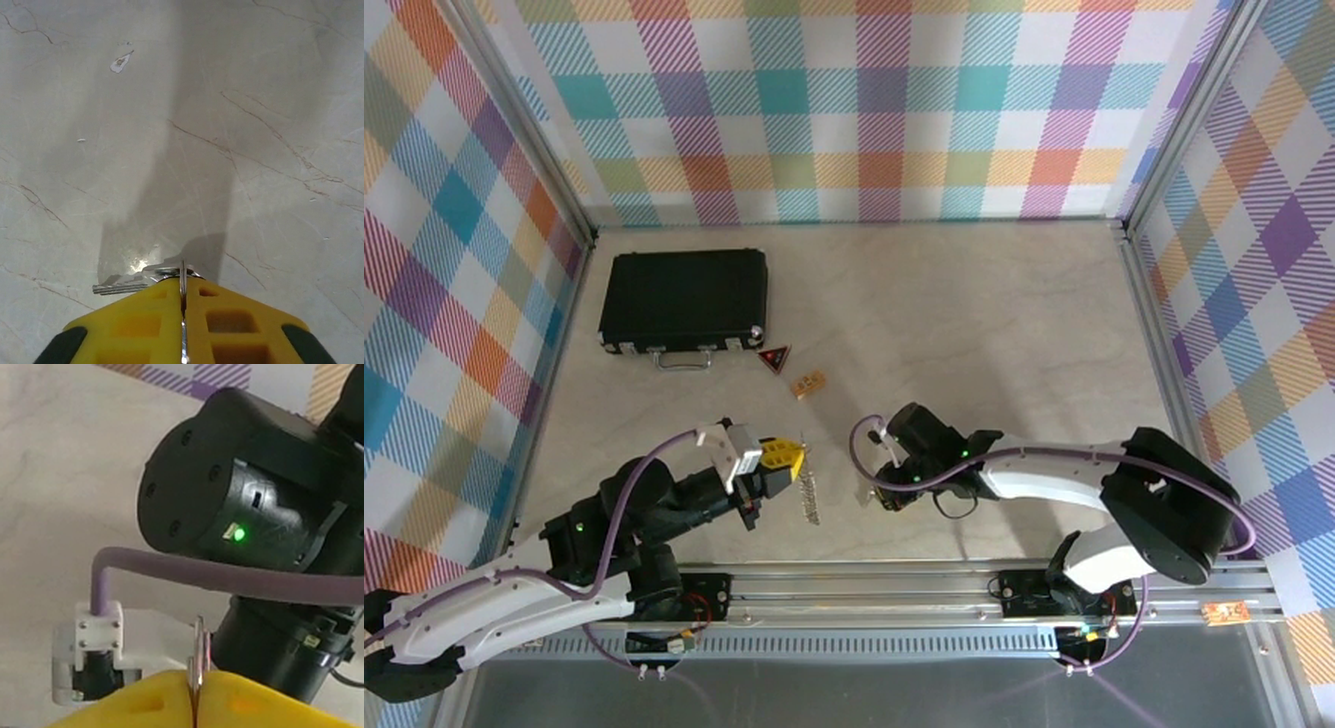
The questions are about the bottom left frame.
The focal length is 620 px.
Operator: Nearer to camera: the point at <140, 402>, or the point at <30, 587>?
Robot: the point at <30, 587>
Operator: please estimate depth for the point at <182, 725>
Robot: 77 millimetres
Operator: The point at <135, 422> — depth?
Robot: 735 millimetres
Operator: Camera distance of the point at <106, 516>?
Robot: 584 millimetres
Operator: I'd like the distance from the camera to the point at <232, 416>.
Robot: 226 millimetres
Operator: What's the camera depth reading for the point at <281, 375>?
Robot: 813 millimetres
Operator: What is the direct line distance between the point at <135, 422> and the point at <281, 375>?
Robot: 222 millimetres
